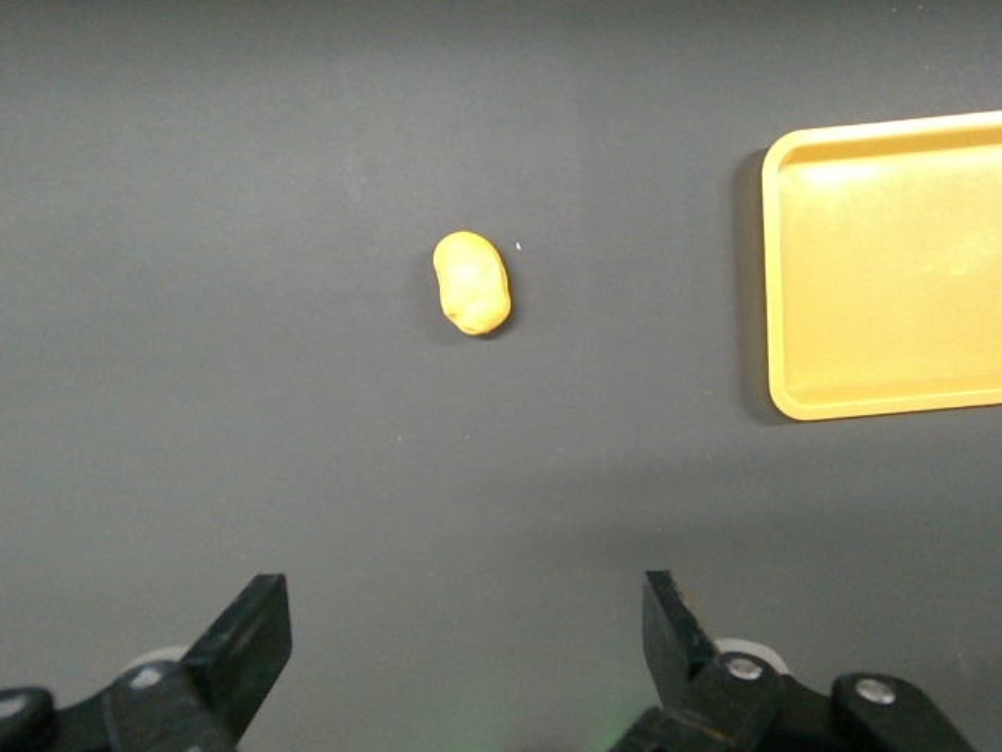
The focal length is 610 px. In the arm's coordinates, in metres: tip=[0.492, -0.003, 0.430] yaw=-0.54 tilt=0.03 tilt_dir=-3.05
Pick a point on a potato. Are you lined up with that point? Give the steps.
Potato: pixel (467, 265)
Spot straight below the gripper: (505, 399)
Gap right in the image ≈ -0.030 m
Gap up in the image ≈ 0.126 m
Image right, in the arm's axes = (cos(yaw), sin(yaw)) = (cos(-0.54), sin(-0.54)) = (0.858, -0.514)
Image up, in the arm's axes = (-sin(yaw), cos(yaw)) = (0.514, 0.858)
Move = gap right · image right + gap up · image up = -0.030 · (0.858, -0.514) + 0.126 · (0.514, 0.858) = (0.039, 0.124) m
New position = tip + move = (0.492, -0.003) + (0.039, 0.124) = (0.531, 0.121) m
Distance to move = √(0.039² + 0.124²) = 0.130 m
Lined up (within 0.02 m)? 0.130 ≥ 0.02, so no
